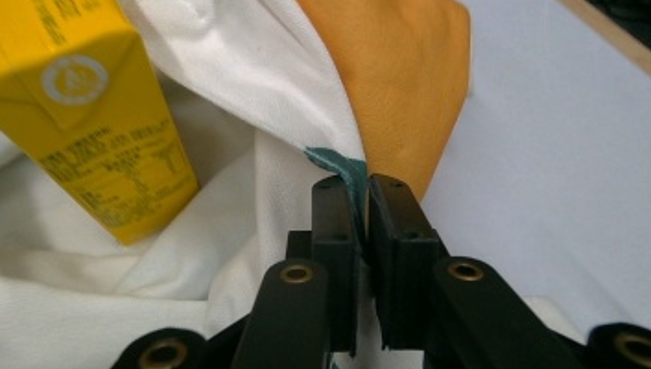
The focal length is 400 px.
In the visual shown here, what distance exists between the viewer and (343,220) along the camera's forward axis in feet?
0.28

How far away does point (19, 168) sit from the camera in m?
0.18

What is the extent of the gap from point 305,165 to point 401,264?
0.170 feet

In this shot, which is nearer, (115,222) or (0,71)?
(0,71)

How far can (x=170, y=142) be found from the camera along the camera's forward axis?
0.13m

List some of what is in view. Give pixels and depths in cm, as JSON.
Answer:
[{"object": "yellow juice carton", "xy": [52, 98], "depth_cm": 9.7}]

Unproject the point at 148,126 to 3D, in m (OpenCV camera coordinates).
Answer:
(-0.054, -0.018, 0.122)

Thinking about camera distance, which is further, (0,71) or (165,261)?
(165,261)

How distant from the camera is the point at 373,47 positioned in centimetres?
12.6

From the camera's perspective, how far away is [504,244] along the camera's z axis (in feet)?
0.65

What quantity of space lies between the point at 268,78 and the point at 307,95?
11 mm

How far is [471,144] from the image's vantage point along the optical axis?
22.4 centimetres

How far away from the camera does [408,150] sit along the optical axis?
14.3cm

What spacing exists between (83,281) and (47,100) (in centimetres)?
8.9

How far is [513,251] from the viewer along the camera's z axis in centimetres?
19.6

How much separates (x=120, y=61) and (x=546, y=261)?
199 millimetres

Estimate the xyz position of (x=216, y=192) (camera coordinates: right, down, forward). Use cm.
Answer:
(-4.6, 0.3, 16.9)

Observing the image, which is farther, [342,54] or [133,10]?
[342,54]
